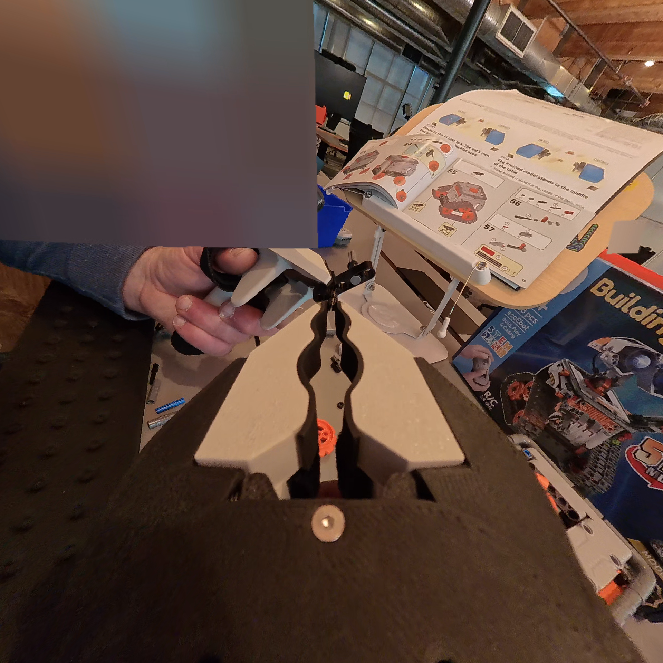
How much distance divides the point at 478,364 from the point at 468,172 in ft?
0.899

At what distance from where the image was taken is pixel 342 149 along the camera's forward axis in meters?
4.032

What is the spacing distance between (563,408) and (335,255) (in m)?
0.499

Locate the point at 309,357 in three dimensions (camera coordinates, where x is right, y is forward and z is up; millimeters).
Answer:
(-8, 99, -9)

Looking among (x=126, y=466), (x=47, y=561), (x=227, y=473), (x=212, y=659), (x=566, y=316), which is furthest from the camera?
(x=566, y=316)

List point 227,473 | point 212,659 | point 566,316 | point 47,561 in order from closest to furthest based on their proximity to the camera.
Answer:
point 212,659 < point 227,473 < point 47,561 < point 566,316

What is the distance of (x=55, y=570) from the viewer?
0.152 m

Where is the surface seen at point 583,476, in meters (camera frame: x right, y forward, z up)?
(0.272, 0.300, -0.156)

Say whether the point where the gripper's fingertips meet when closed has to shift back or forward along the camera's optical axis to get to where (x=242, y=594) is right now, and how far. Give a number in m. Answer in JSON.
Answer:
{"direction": "back", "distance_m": 0.111}

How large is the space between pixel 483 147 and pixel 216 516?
513mm

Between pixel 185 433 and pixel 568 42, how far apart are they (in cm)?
818.4

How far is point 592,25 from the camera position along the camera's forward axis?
4.510 metres

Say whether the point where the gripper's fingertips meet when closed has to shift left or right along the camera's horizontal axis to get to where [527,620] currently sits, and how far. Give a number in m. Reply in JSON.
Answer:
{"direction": "right", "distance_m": 0.027}

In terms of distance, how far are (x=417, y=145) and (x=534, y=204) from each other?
17.5cm

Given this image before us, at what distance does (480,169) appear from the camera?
0.379 meters

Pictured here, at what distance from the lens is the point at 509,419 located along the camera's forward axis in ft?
1.230

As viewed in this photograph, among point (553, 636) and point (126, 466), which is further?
point (126, 466)

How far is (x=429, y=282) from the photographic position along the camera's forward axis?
725 millimetres

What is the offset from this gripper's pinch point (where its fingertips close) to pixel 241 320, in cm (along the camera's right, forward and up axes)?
(-7.3, 7.1, -0.6)

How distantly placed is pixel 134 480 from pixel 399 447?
59mm

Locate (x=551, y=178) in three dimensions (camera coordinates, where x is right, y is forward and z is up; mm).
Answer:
(277, 350, 193)

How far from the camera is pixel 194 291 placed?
24.3 centimetres

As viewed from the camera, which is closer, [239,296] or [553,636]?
[553,636]

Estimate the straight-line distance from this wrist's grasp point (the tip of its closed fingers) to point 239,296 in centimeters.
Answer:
7.1

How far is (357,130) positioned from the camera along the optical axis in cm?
252.9

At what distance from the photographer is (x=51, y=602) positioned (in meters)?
0.144

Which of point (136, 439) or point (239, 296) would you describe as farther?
point (136, 439)
